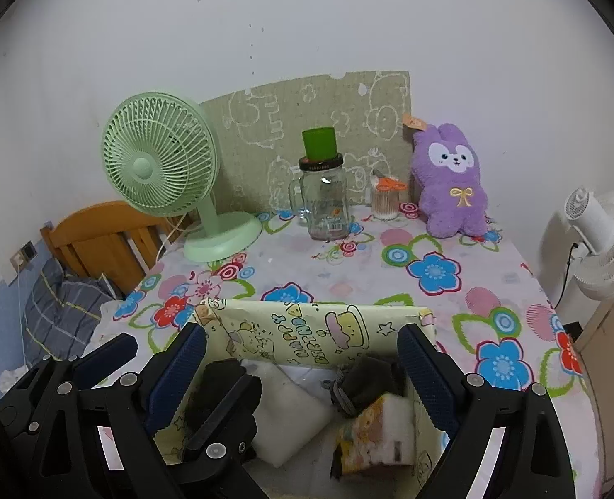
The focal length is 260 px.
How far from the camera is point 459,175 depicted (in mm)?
362

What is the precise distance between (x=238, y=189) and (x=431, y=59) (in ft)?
1.66

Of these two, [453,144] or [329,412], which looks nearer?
[329,412]

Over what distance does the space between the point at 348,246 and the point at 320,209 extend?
76 mm

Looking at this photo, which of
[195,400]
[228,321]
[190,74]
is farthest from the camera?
[190,74]

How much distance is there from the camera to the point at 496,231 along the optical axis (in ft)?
1.26

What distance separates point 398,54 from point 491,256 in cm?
39.6

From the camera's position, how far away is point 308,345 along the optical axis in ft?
0.69

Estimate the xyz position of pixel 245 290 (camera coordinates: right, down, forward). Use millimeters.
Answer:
(-91, 61, 368)

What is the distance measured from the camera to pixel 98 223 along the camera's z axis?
0.64 m

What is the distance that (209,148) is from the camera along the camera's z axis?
32.2cm

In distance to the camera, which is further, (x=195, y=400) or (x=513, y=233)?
(x=513, y=233)

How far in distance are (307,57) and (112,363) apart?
0.53 m

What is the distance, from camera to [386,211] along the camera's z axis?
46.3 centimetres

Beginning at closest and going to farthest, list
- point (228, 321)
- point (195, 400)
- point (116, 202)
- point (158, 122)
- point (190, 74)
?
point (195, 400) → point (228, 321) → point (158, 122) → point (190, 74) → point (116, 202)

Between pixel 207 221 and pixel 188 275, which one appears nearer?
pixel 188 275

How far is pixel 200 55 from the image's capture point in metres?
0.39

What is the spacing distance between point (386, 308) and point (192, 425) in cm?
18.1

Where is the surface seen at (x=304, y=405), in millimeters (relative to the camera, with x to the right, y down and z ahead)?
(-1, 132, 189)

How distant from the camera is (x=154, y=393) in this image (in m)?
0.06

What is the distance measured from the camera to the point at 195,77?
0.42m

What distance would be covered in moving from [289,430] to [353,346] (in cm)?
8.8

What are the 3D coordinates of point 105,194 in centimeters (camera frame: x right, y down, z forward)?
(-62.6, -17.6, 60.1)
